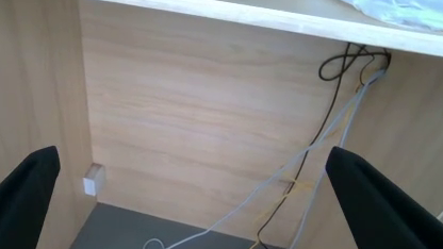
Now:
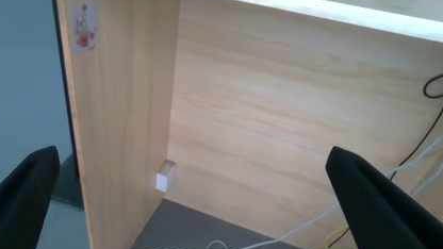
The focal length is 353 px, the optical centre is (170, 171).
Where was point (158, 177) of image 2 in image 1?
[85, 181]
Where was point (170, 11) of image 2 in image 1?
[67, 10]
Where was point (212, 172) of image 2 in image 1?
[140, 171]
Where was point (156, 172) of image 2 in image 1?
[82, 177]
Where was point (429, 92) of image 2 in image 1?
[324, 74]
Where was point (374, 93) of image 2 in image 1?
[275, 79]
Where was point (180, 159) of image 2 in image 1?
[106, 160]
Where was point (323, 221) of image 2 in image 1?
[248, 206]
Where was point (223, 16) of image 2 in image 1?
[123, 13]
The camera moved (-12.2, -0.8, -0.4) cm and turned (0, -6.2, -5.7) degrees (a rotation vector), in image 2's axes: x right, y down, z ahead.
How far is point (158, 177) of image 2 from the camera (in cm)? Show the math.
Match in image 1: (85, 181)
Lens distortion: small
Without the rotation = (85, 181) rotated by (0, 6.2, 5.7) degrees = (124, 174)
Disparity in x = 124 − 158 = -34 px
Pixels from centre = 124 − 170 = -46 px
Depth = (focal length × move right − pixels from centre × move ahead) ÷ disparity = (353 × (-12.2) − (-46) × (-0.4)) ÷ (-34) = (-4306.6 − 18.4) ÷ (-34) = -4325 ÷ (-34) = 127.2 cm
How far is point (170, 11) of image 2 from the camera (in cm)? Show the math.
Match in image 1: (67, 10)
Lens distortion: small
Without the rotation = (67, 10) rotated by (0, 6.2, 5.7) degrees = (123, 6)
Disparity in x = 123 − 170 = -47 px
Pixels from centre = 123 − 170 = -47 px
Depth = (focal length × move right − pixels from centre × move ahead) ÷ disparity = (353 × (-12.2) − (-47) × (-0.4)) ÷ (-47) = (-4306.6 − 18.8) ÷ (-47) = -4325.4 ÷ (-47) = 92.0 cm
